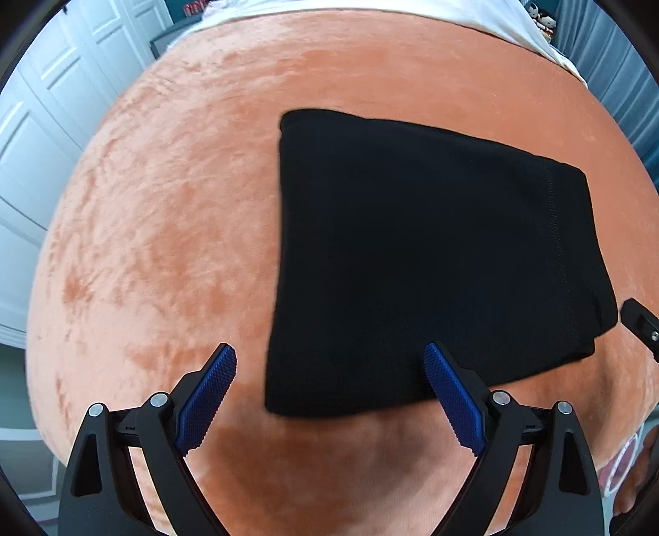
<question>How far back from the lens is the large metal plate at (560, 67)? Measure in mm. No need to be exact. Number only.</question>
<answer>not in this picture</answer>
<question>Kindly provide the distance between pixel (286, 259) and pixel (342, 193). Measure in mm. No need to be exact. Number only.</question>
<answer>66</answer>
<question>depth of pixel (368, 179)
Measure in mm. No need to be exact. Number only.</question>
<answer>191</answer>
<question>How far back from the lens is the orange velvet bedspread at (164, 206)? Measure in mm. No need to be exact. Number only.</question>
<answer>221</answer>
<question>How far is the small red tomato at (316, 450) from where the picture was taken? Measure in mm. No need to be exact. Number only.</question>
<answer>not visible</answer>
